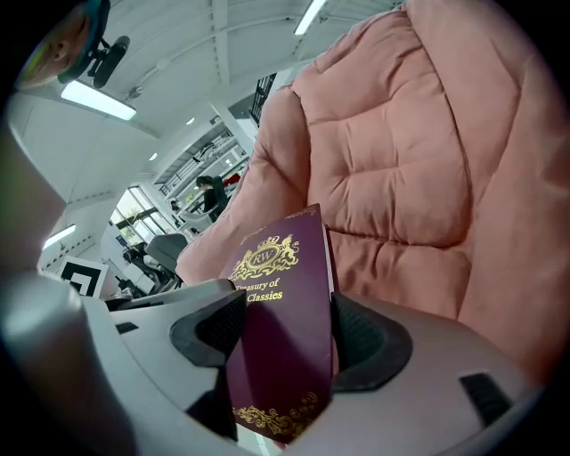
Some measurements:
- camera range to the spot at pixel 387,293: 17.0 cm
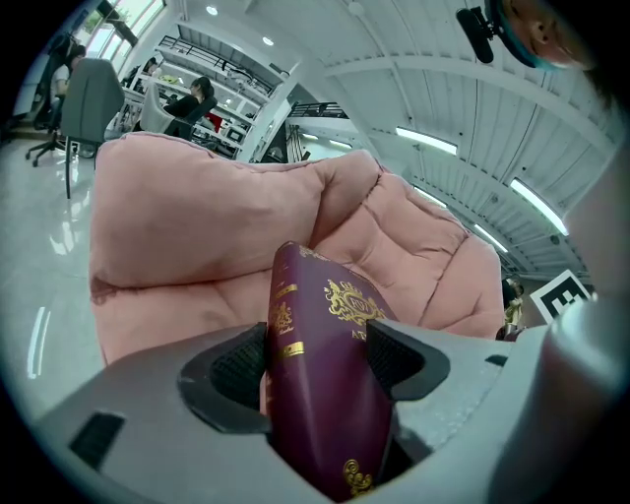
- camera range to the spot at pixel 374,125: 310.6 cm
